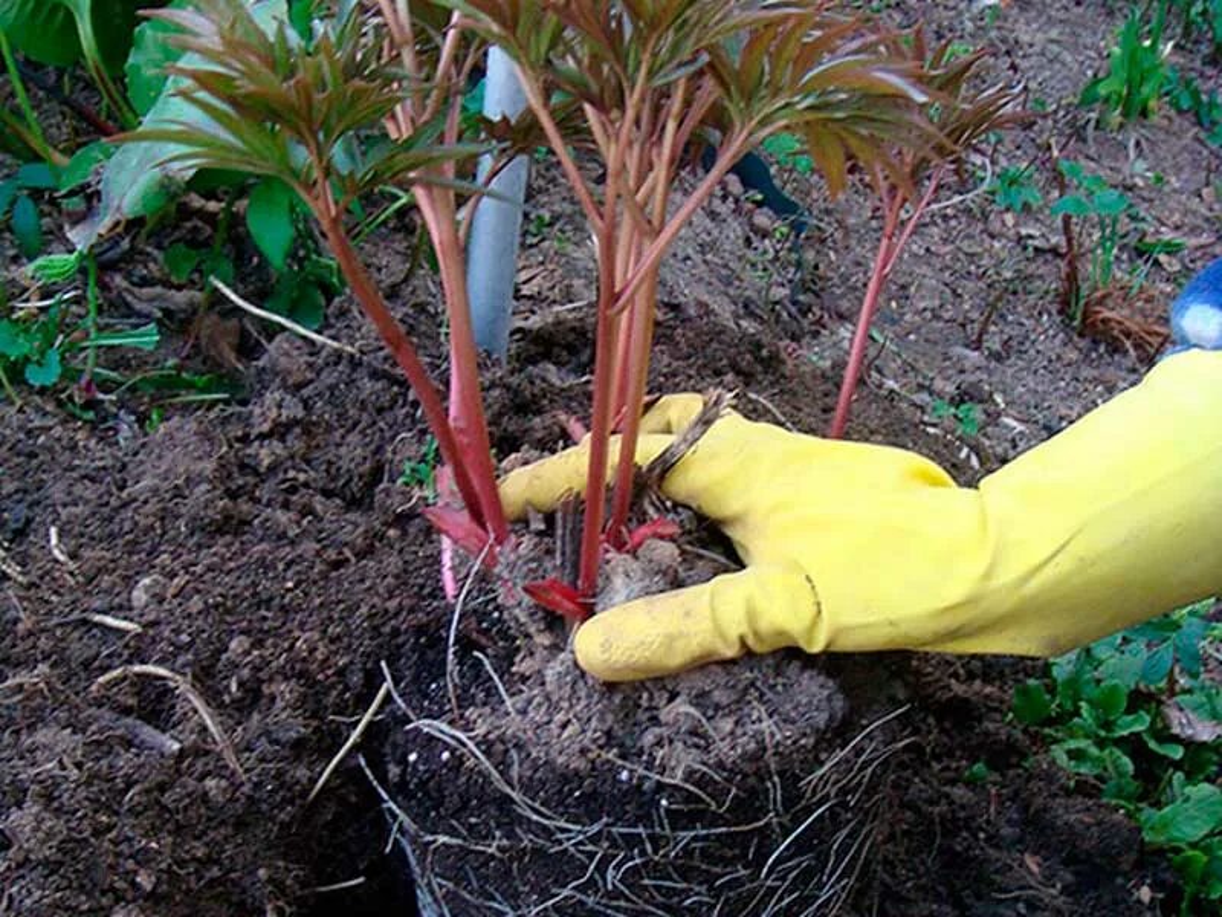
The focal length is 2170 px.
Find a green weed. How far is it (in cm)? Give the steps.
Position in the image: (1103, 222)
Edge pixels: (1079, 164), (1080, 323)
Apparent size = √((1080 - 1079)² + (323 - 164)²) = 159 px
Actual size ≈ 9.9 cm
Distance = focal length × actual size / apparent size = 2170 × 9.9 / 159 = 135.1 cm
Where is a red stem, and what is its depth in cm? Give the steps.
Position in the image: (601, 393)
Edge pixels: (587, 599), (614, 150)
Apparent size = √((614 - 587)² + (599 - 150)²) = 450 px
Actual size ≈ 16.8 cm
Distance = focal length × actual size / apparent size = 2170 × 16.8 / 450 = 81.0 cm
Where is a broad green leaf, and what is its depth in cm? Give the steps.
Position in the image: (272, 220)
Edge pixels: (268, 179), (277, 269)
Apparent size = √((277 - 268)² + (269 - 179)²) = 90 px
Actual size ≈ 4.2 cm
Distance = focal length × actual size / apparent size = 2170 × 4.2 / 90 = 101.3 cm
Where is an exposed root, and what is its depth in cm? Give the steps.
Position in the image: (188, 696)
Edge pixels: (124, 665), (245, 774)
Apparent size = √((245 - 124)² + (774 - 665)²) = 163 px
Actual size ≈ 6.7 cm
Distance = focal length × actual size / apparent size = 2170 × 6.7 / 163 = 89.2 cm
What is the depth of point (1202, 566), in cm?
78.4
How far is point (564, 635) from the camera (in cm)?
86.1
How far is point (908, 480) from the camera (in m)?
0.835
